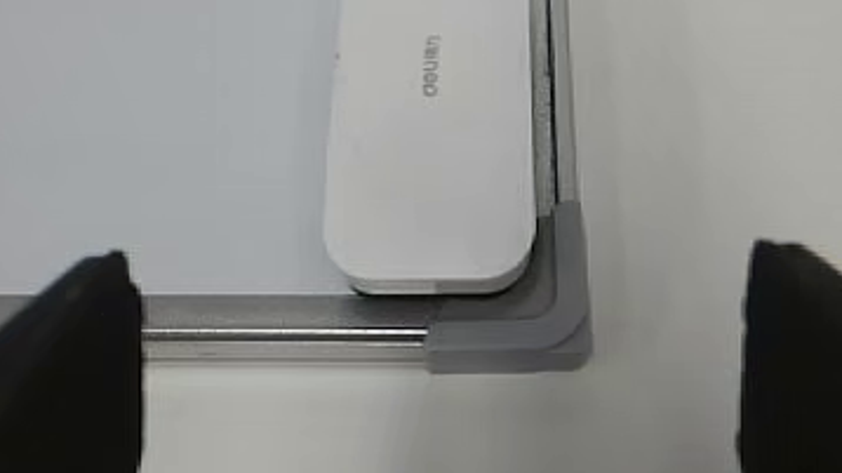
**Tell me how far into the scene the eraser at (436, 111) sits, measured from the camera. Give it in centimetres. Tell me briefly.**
Maybe 34.9 centimetres.

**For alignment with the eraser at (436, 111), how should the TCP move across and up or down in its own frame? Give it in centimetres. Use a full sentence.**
It's 0.4 centimetres right and 7.9 centimetres down in the gripper's frame.

